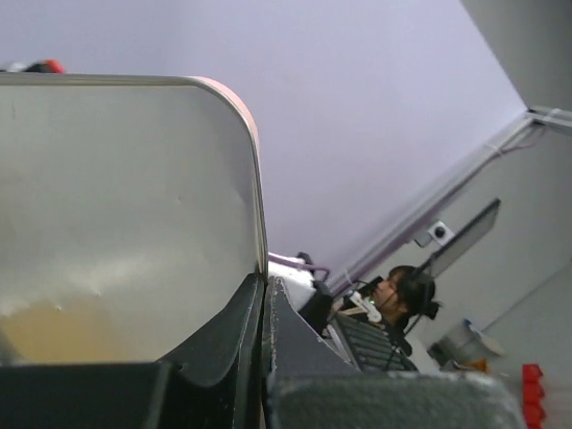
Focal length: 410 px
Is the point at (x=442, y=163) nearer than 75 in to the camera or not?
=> Yes.
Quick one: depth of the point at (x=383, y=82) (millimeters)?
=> Estimated at 776 mm.
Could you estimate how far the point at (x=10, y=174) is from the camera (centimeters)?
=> Close to 15.7 cm.
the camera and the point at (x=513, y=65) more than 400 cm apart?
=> No.
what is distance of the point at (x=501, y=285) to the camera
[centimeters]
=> It's about 306.3 cm away.
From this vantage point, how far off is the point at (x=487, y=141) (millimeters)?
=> 850 mm from the camera.
